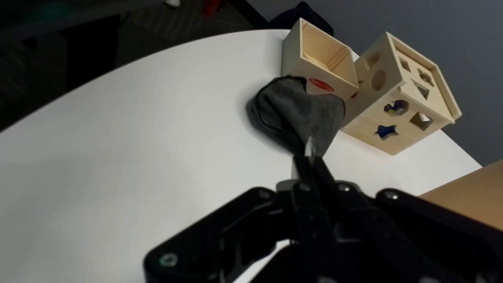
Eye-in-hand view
the wooden box seen at 402,106 breadth (cm): 16.5
